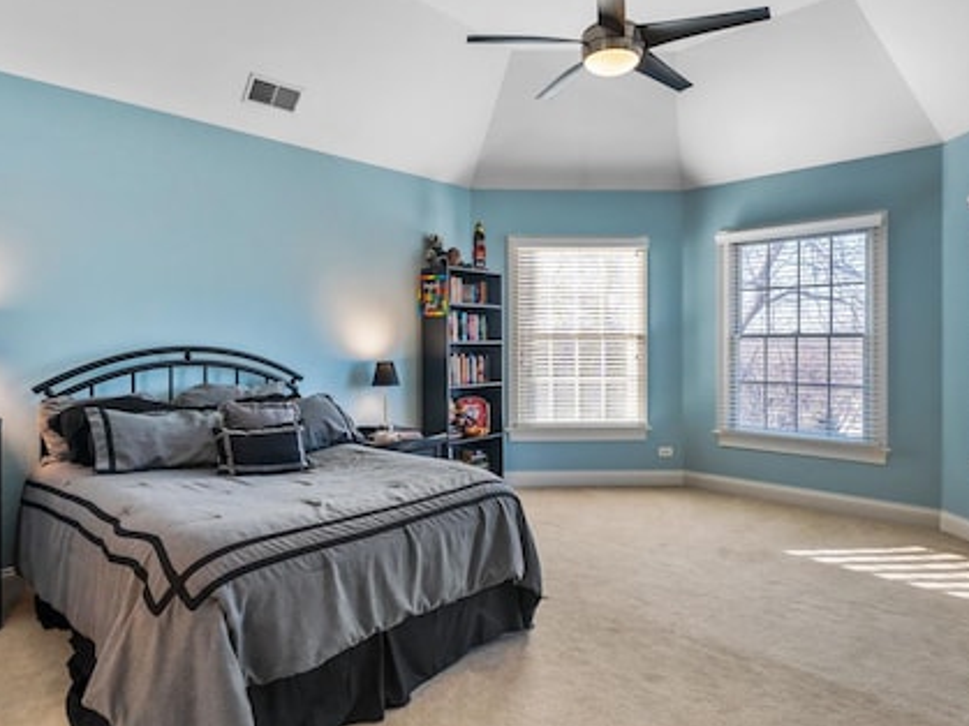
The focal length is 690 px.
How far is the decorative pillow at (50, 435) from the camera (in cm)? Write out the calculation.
Endpoints: (56, 396), (50, 461)
Actual span ≈ 32.8 cm
Span in pixels = sqrt((56 - 50)^2 + (461 - 396)^2) = 65 px
Depth = focal length * actual span / span in pixels = 690 * 32.8 / 65 = 348.2 cm
